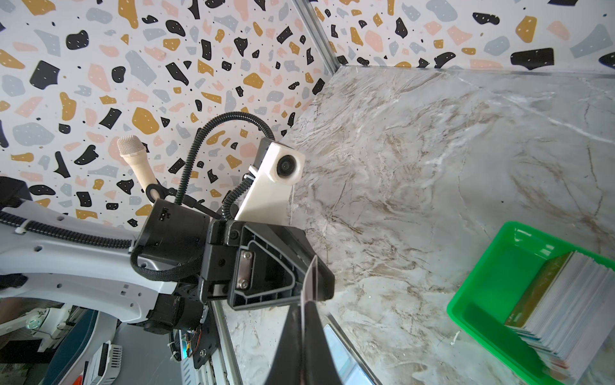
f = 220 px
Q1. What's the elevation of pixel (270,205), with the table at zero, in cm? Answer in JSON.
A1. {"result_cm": 23.0}

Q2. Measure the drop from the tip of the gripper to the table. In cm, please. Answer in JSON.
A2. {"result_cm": 27.1}

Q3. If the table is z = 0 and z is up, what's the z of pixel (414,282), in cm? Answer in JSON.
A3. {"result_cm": 0.0}

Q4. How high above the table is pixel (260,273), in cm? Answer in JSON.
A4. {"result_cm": 22.7}

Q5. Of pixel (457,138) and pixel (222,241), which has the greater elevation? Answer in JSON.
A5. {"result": "pixel (222,241)"}

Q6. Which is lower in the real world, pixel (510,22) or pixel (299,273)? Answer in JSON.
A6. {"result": "pixel (510,22)"}

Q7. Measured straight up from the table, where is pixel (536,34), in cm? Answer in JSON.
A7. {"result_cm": 4.1}

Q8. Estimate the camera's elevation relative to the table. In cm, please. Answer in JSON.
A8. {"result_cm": 35.8}

